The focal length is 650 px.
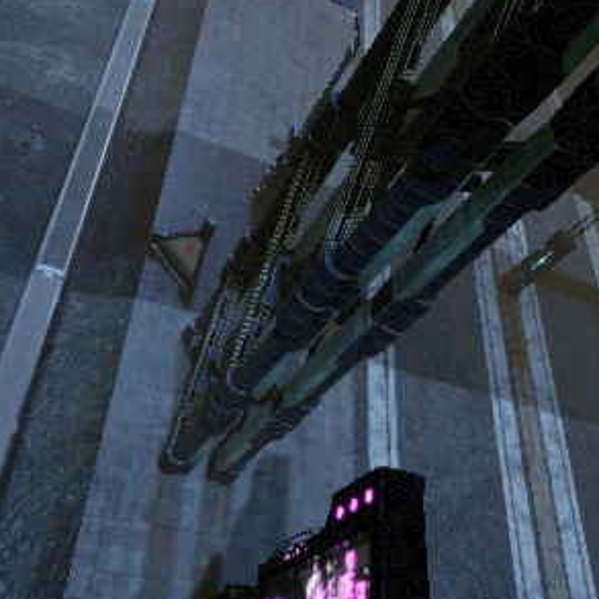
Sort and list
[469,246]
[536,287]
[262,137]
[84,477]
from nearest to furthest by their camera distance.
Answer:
[469,246]
[84,477]
[262,137]
[536,287]

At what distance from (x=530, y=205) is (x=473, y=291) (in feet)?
41.2

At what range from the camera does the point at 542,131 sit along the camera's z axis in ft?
17.6

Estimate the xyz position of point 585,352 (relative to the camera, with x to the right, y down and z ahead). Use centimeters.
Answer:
(831, 151, 1863)

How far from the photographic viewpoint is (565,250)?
55.0 feet

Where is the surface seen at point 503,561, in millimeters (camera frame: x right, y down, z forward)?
(4374, 5540, 13863)

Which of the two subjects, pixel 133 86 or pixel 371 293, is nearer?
pixel 371 293

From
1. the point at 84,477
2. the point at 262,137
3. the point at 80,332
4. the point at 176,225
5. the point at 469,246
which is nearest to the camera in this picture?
the point at 469,246

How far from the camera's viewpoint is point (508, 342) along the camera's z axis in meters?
17.5

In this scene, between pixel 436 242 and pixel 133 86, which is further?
pixel 133 86

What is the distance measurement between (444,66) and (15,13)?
14325 mm

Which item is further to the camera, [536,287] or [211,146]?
[536,287]

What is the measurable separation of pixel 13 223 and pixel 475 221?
11.4m

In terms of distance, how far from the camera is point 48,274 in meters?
13.2

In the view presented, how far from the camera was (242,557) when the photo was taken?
11.6m

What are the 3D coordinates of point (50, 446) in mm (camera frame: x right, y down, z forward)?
(-4474, 2635, 12067)

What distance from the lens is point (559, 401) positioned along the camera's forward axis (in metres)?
17.1

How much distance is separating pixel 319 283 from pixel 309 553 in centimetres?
314

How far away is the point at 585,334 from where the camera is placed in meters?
19.1

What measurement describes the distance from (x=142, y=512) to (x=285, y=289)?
14.8 feet

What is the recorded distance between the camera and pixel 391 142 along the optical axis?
21.6ft

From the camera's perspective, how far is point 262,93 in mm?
18401

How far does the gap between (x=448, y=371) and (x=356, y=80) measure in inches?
382
